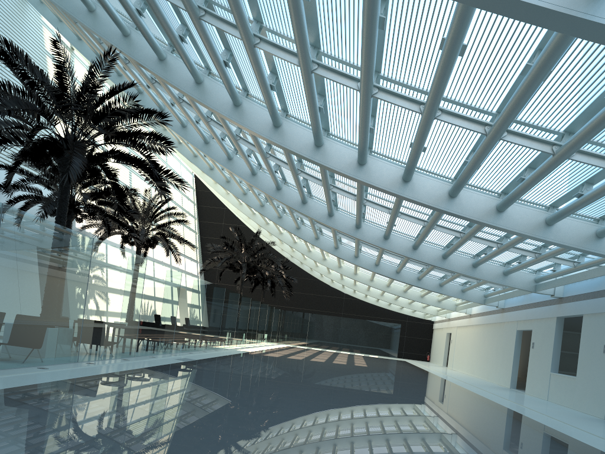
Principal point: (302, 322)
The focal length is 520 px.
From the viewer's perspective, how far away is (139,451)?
4.73 m

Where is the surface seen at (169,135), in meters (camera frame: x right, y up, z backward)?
(-6.05, 8.53, -23.40)

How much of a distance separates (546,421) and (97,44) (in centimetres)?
1502

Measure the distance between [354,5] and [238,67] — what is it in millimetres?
4111

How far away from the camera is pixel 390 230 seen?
49.2 feet

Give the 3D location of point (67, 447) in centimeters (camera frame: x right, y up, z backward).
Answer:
(-209, -111, -458)

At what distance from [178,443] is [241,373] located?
8.09m

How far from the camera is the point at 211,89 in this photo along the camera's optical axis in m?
10.7

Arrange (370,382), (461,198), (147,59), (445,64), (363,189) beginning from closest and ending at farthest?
1. (445,64)
2. (461,198)
3. (147,59)
4. (363,189)
5. (370,382)

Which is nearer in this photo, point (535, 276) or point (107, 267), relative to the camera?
point (107, 267)

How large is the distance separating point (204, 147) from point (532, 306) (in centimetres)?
1265

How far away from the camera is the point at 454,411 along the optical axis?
420 inches

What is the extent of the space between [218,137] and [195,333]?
699 centimetres

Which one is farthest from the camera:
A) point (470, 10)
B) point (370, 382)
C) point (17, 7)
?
point (17, 7)

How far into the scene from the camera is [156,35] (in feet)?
35.7

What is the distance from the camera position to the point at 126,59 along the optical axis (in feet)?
46.5

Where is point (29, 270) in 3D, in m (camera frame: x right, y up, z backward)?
(-4.70, 0.90, -8.87)

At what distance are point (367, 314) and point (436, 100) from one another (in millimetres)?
34516

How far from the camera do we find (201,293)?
1878 centimetres

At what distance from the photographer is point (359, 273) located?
28477mm

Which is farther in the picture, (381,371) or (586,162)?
(381,371)

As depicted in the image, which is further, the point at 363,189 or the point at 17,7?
the point at 17,7

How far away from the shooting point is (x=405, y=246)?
639 inches
